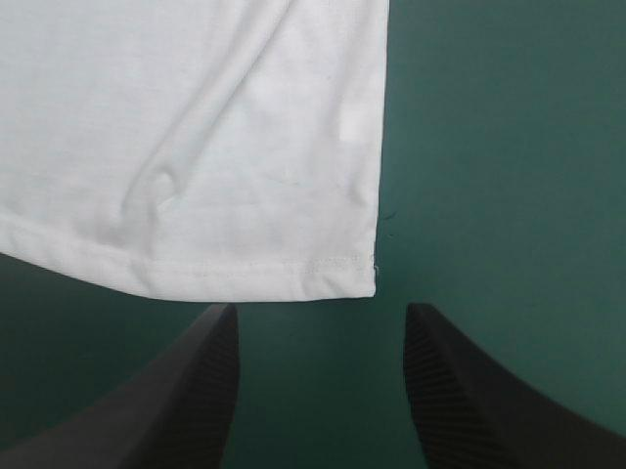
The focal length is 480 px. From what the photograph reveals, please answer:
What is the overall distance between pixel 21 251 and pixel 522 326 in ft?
0.923

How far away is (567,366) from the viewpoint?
0.256 meters

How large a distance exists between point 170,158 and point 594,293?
238 mm

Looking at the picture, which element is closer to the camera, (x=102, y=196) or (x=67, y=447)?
(x=67, y=447)

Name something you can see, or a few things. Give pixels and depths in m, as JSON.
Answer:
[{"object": "T-shirt", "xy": [197, 127], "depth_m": 0.268}]

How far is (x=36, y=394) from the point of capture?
27.9 cm

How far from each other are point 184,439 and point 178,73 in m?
0.229

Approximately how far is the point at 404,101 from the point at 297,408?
17.9 cm

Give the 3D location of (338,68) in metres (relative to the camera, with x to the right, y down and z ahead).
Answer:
(0.015, -0.078, 0.265)

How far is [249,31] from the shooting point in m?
0.269

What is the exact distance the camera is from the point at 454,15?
263mm

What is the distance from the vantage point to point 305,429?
267 millimetres

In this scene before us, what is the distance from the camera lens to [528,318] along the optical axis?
10.16 inches

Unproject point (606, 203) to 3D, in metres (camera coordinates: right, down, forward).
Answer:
(0.154, -0.004, 0.255)

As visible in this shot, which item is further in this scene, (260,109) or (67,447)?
(260,109)

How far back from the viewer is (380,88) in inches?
10.35

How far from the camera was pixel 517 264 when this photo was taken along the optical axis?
0.259m

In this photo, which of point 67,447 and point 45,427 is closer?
point 67,447
